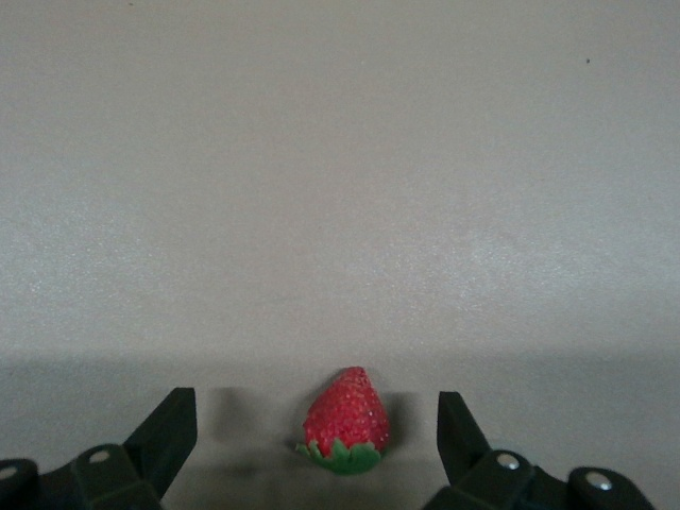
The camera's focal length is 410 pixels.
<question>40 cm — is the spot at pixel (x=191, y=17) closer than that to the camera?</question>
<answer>Yes.</answer>
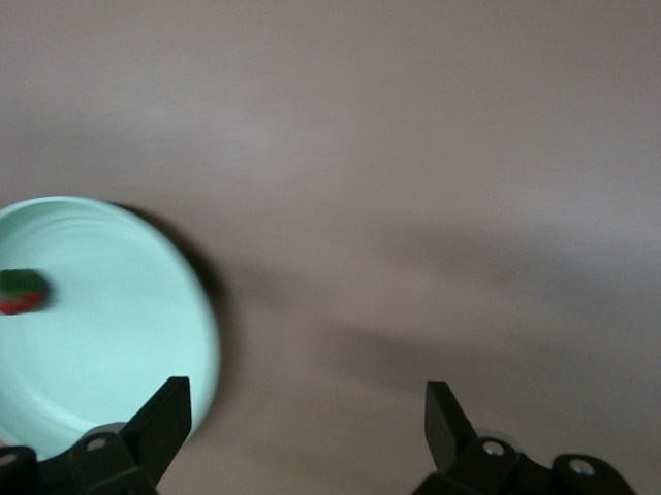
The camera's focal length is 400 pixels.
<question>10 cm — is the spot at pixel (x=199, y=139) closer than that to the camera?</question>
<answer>No.</answer>
